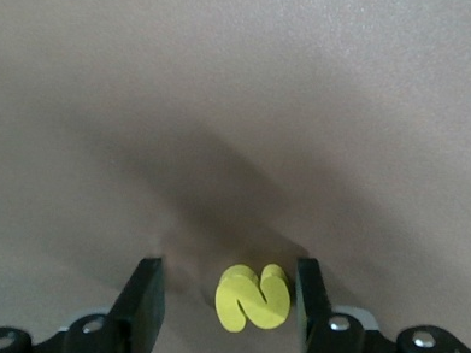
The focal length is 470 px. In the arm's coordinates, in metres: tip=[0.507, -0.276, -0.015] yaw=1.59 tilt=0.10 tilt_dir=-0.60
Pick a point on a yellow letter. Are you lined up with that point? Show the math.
Yellow letter: at (242, 300)
Going straight down, the gripper lands at: (228, 284)
Error right in the picture ≈ 0.006 m
Error up in the picture ≈ 0.001 m
Picture right, in the arm's axes = (cos(yaw), sin(yaw)) = (cos(1.59), sin(1.59)) = (-0.019, 1.000)
Picture up, in the arm's axes = (-sin(yaw), cos(yaw)) = (-1.000, -0.019)
Move = error right × picture right + error up × picture up = 0.006 × (-0.019, 1.000) + 0.001 × (-1.000, -0.019) = (-0.001, 0.006) m
Goal = tip + move = (0.507, -0.276) + (-0.001, 0.006) = (0.506, -0.270) m
Distance to move = √((-0.001)² + 0.006²) = 0.006 m
Lined up (within 0.02 m)? 0.006 < 0.02, so yes
